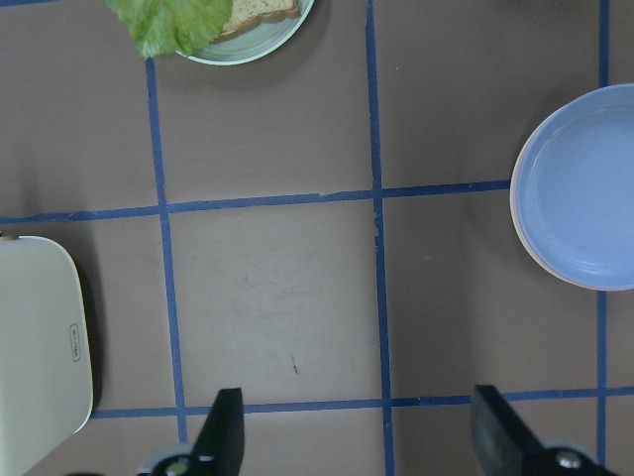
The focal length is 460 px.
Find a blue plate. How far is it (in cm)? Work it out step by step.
Pixel: (573, 174)
Edges: (572, 102), (572, 282)
Size in pixels = 282 - 102 = 180 px
Physical size: about 18.3 cm
Depth = focal length * physical size / size in pixels = 460 * 18.3 / 180 = 46.8 cm
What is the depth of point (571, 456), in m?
0.10
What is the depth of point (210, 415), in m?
0.13
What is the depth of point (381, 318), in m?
0.52
